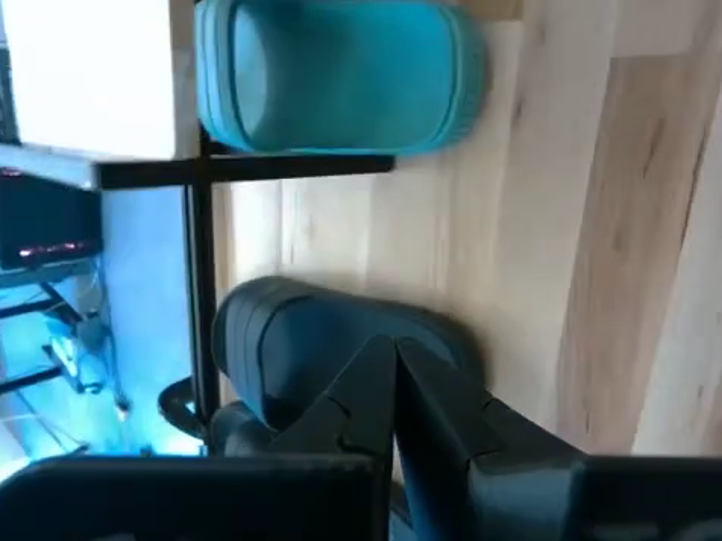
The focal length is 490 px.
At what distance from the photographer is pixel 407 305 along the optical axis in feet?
1.051

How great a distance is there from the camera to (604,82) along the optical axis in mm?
225

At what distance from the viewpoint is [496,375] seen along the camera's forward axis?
29.0 cm

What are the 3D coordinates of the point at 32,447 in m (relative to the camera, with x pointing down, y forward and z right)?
(1.249, 3.387, -2.312)

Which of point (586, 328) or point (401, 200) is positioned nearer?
point (586, 328)

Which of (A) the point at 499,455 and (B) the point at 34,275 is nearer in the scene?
(A) the point at 499,455

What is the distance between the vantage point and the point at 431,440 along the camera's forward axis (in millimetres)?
73

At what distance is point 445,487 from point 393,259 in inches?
10.24

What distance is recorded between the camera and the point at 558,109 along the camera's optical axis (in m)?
0.240

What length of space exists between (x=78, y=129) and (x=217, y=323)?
194mm

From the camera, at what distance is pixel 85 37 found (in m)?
0.237

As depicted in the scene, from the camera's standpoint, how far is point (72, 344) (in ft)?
9.473

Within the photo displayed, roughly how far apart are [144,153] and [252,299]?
0.159m

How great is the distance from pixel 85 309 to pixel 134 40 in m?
3.112

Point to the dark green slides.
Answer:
(335, 73)

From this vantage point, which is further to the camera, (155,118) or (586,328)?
(586,328)

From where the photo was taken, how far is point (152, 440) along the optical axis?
267.1 cm

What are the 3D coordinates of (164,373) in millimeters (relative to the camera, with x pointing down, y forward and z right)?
(511, 2412, -973)
